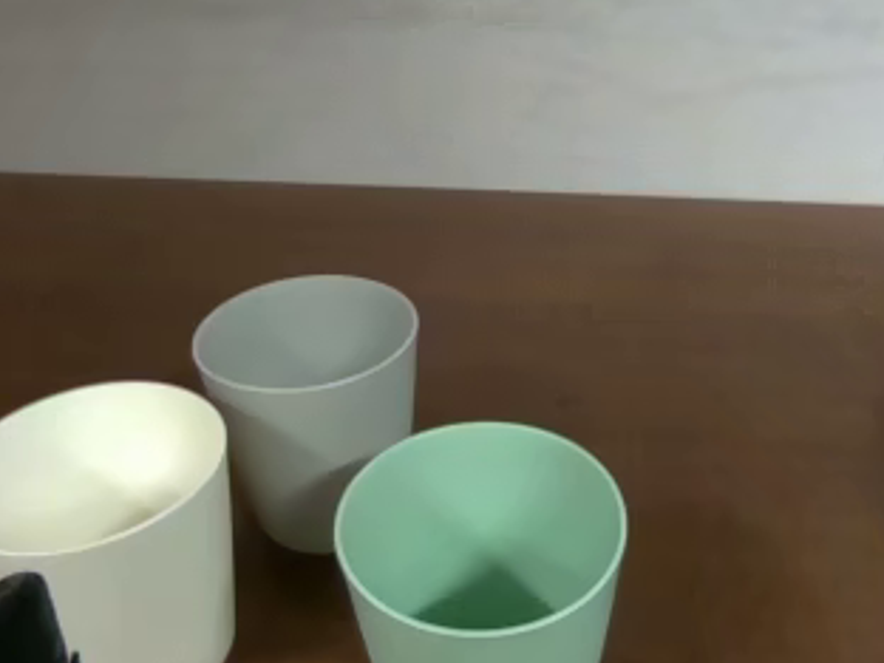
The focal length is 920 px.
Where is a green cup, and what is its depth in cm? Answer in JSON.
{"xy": [483, 528], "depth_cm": 28.8}
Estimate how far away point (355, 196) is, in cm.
63.8
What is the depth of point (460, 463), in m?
0.276
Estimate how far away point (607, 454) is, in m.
0.390
